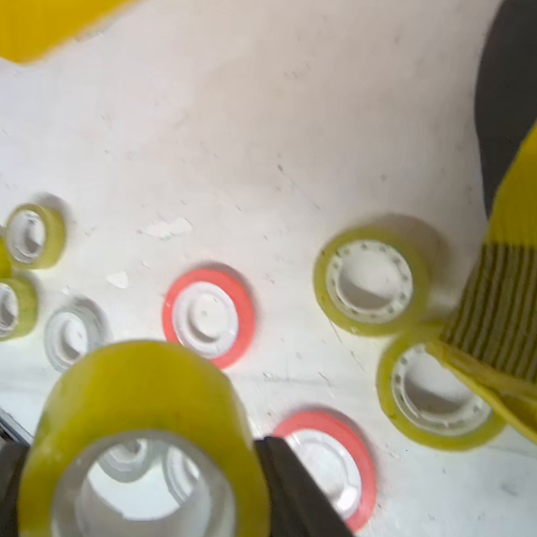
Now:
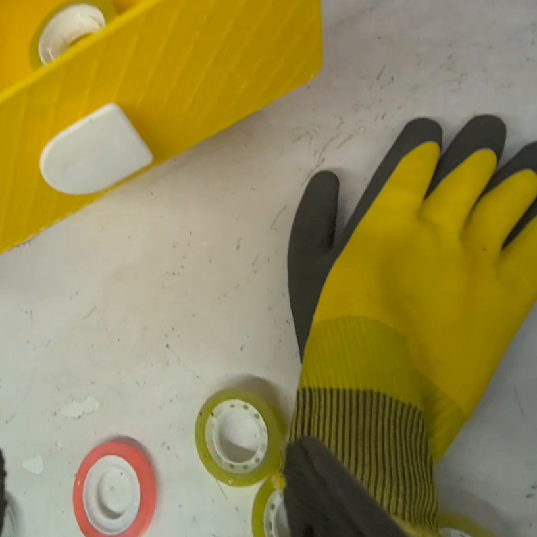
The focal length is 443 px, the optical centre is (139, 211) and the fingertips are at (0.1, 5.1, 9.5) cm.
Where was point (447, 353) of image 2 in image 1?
out of view
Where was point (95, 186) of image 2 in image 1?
out of view
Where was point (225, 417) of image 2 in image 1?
[351, 258]
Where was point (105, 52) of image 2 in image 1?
out of view
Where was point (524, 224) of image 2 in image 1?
out of view
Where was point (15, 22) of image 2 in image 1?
out of view
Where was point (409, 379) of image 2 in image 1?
out of view
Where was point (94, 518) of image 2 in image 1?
[184, 339]
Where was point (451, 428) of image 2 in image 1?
out of view
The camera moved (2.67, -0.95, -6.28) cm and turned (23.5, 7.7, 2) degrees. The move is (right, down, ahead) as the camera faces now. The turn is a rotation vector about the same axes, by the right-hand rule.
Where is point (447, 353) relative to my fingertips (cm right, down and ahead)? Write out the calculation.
Same point in image 1: out of view, so can't triangulate
Depth: about 22.2 cm
Right of the camera: about 15.5 cm
Down from the camera: about 6.7 cm
From the fingertips = (right, down, depth) - fingertips = (15.5, 6.7, 22.2) - (0.1, 5.1, 9.5) = (15.4, 1.6, 12.7) cm
Would closing now pinch that exact spot? no
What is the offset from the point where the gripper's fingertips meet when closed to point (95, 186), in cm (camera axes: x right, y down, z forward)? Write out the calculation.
Same point in image 1: out of view, so can't triangulate
Depth: about 17.1 cm
Right of the camera = (x - centre x) * depth / focal length = (95 - 139) * 17.1 / 443 = -1.7 cm
Down from the camera = (y - centre y) * depth / focal length = (186 - 211) * 17.1 / 443 = -1.0 cm
From the fingertips = (right, down, depth) - fingertips = (-1.7, -1.0, 17.1) - (0.1, 5.1, 9.5) = (-1.8, -6.1, 7.6) cm
Would closing now pinch that exact spot? no
